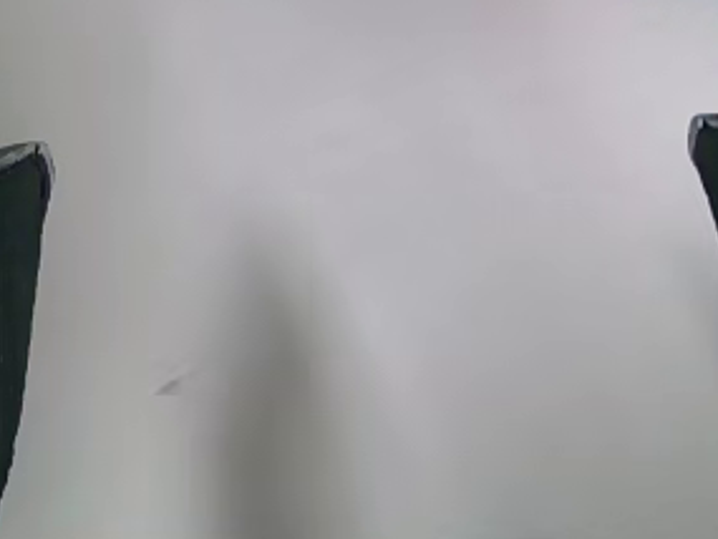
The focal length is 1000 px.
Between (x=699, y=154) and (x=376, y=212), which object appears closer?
(x=699, y=154)

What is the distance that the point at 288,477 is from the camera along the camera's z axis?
170mm

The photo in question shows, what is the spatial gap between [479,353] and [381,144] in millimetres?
48

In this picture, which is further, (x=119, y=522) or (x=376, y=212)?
(x=376, y=212)

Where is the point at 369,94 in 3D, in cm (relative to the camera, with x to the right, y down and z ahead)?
(0.2, -3.8, 21.0)

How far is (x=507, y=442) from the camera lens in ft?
0.594

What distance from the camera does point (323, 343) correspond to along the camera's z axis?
0.182 m

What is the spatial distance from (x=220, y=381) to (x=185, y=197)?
0.037 m

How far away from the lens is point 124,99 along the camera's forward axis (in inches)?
7.75

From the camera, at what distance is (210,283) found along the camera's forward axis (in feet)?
0.599

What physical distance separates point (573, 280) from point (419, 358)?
0.121ft

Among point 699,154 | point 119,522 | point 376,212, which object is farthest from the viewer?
point 376,212

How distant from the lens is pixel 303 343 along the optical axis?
181 mm

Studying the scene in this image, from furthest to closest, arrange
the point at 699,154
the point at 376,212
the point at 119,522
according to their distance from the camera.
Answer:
the point at 376,212 → the point at 119,522 → the point at 699,154

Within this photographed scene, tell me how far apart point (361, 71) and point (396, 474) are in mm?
87

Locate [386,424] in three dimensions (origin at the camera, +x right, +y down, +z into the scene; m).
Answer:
(0.005, 0.027, 0.178)

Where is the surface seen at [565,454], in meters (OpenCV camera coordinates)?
(0.036, 0.032, 0.182)

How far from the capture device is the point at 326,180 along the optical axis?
198 millimetres

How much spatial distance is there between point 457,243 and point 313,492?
0.057 m

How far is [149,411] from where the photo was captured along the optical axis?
17.0 centimetres

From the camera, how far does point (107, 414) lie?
168 mm

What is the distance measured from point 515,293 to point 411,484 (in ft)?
0.143
